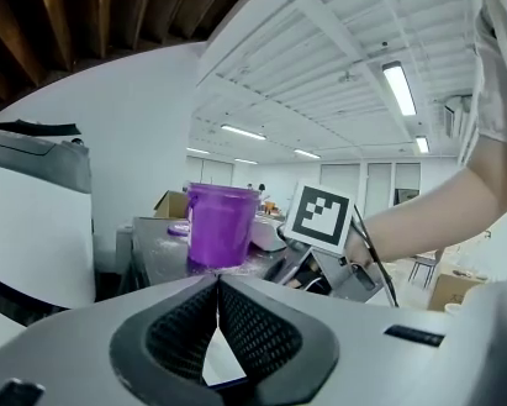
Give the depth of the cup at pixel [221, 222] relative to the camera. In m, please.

0.36

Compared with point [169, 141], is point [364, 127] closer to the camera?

no

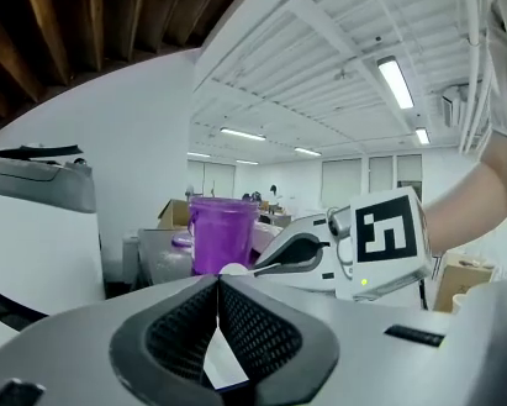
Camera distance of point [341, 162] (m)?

5.61

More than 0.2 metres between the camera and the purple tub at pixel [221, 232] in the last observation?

yes

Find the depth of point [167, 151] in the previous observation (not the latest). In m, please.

1.63

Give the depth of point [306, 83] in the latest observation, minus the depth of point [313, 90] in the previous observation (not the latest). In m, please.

-0.42

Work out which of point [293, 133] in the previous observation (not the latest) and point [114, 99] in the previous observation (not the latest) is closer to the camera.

point [114, 99] in the previous observation (not the latest)

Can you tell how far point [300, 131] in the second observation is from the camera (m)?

4.34

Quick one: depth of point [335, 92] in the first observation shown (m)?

2.80

